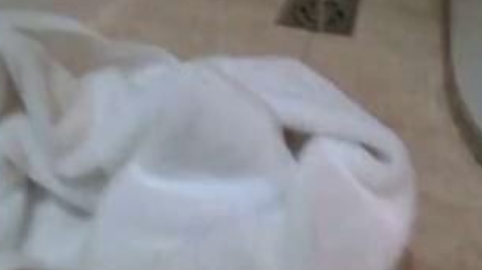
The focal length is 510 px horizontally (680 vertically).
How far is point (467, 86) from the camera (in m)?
0.501
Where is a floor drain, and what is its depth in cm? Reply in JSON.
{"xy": [320, 5], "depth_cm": 70.9}
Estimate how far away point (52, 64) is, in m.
0.474
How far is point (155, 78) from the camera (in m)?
0.460
